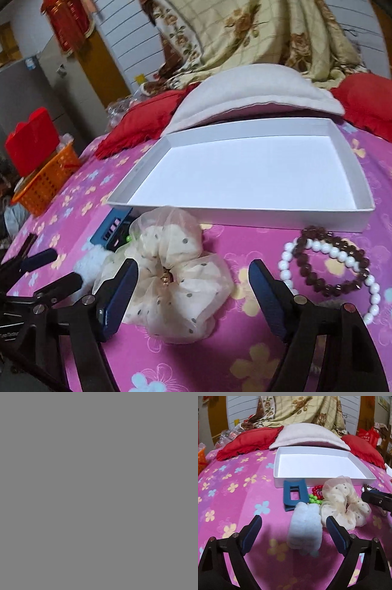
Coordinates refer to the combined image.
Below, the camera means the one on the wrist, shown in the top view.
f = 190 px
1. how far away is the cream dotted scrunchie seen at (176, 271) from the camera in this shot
5.5 inches
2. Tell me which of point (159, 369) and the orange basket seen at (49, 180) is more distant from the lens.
the orange basket seen at (49, 180)
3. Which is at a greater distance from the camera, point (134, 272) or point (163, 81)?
point (163, 81)
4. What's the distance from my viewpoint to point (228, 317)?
4.8 inches
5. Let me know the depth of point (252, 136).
12.5 inches
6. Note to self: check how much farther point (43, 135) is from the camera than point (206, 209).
10.3 inches
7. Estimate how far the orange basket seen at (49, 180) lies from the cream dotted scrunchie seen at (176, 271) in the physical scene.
23.8 inches
